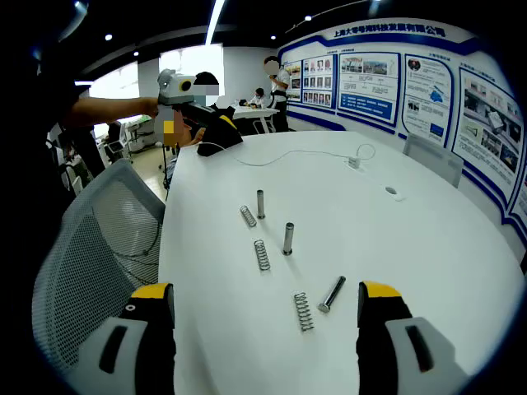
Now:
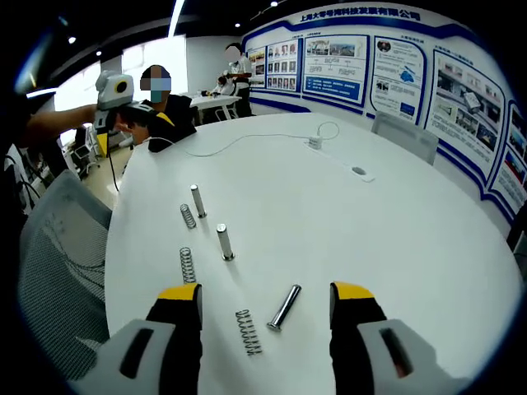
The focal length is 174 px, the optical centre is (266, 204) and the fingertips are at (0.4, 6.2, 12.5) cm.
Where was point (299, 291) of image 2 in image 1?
[343, 282]
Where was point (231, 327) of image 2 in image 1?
[289, 307]
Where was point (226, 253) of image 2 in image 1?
[286, 249]
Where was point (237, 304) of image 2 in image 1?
[295, 288]
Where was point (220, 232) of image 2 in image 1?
[288, 229]
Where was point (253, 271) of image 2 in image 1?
[307, 264]
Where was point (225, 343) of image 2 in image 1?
[282, 320]
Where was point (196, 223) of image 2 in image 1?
[256, 222]
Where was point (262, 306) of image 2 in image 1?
[314, 291]
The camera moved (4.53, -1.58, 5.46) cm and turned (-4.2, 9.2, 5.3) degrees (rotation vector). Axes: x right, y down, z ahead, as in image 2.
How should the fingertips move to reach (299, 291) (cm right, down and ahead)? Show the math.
Match in image 1: (343, 282)
Lens distortion: significant, but it mostly cancels in the depth
With the camera's turn undone = (343, 282) rotated by (4.2, -9.2, -5.3) degrees = (316, 258)
Disparity in y = 258 − 291 = -33 px
Pixels from centre = 258 − 204 = 54 px
Depth = (focal length × move down − pixels from centre × move ahead) / disparity = (174 × (-1.58) − 54 × 5.46) / (-33) = (-274.92 − 294.84) / (-33) = -569.76 / (-33) = 17.3 cm
Right of the camera ≈ 3.6 cm
Down from the camera ≈ 9.7 cm
Offset = (right, down, depth) − fingertips = (3.6, 9.7, 17.3) − (0.4, 6.2, 12.5) = (3.2, 3.5, 4.8) cm
If I closed now, would that point be between the fingertips? no
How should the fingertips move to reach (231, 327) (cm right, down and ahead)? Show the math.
Match in image 1: (289, 307)
Lens distortion: too large to triangulate
Depth by eye ≈ 14.8 cm
Right of the camera ≈ -3.7 cm
Down from the camera ≈ 13.2 cm
Offset = (right, down, depth) − fingertips = (-3.7, 13.2, 14.8) − (0.4, 6.2, 12.5) = (-4.1, 7.0, 2.3) cm
If I closed now, would that point be between the fingertips? no
